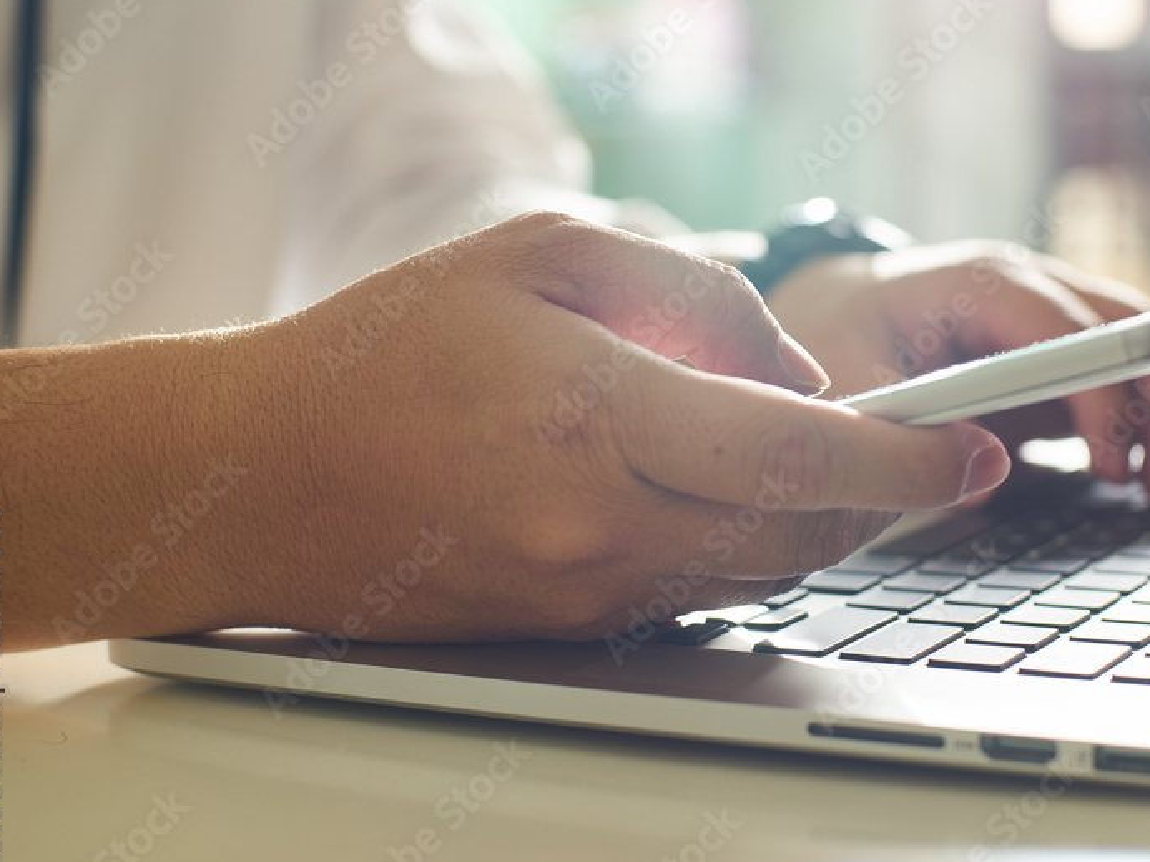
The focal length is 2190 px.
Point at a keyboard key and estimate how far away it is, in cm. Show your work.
Pixel: (825, 631)
Edge pixels: (753, 648), (893, 615)
Span in the image = sqrt((893 - 753)^2 + (648 - 615)^2) = 144 px
Actual span: about 3.1 cm
Distance = focal length * actual span / span in the image = 2190 * 3.1 / 144 = 47.1 cm
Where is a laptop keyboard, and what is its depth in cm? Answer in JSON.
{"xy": [1054, 583], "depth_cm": 51.2}
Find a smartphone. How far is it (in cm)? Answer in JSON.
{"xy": [1091, 356], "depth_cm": 39.8}
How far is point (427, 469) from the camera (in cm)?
45.1
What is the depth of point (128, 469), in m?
0.469
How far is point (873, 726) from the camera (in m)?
0.411
